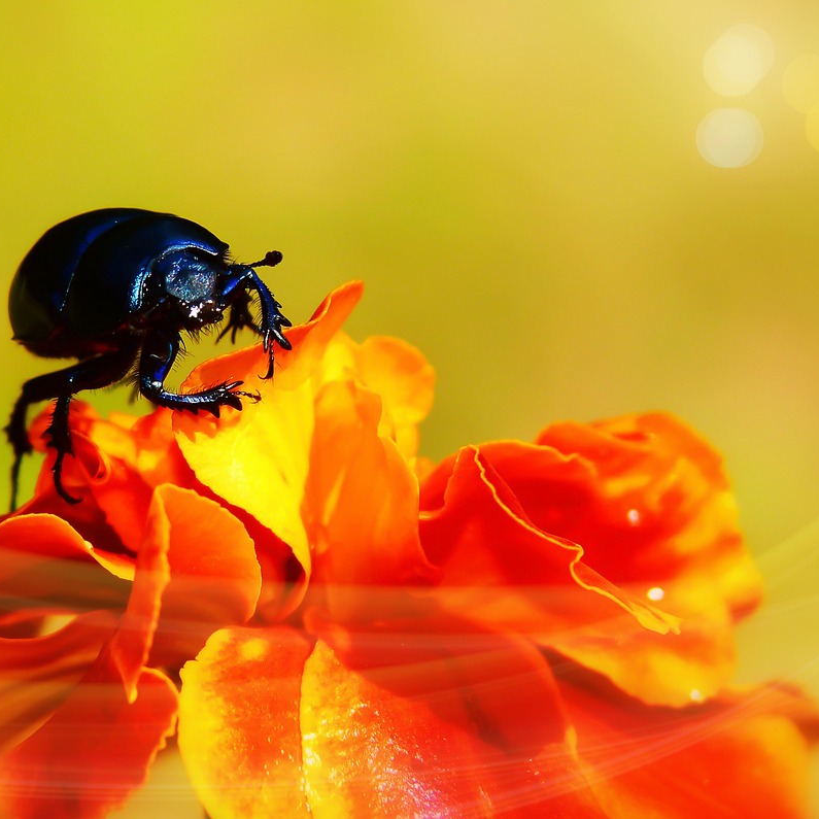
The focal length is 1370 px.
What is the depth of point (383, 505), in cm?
7.0
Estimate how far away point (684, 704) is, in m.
0.07
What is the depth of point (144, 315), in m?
0.07
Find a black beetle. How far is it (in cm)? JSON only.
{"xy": [128, 313], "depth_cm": 7.6}
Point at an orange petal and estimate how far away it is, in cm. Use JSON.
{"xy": [642, 544], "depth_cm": 7.7}
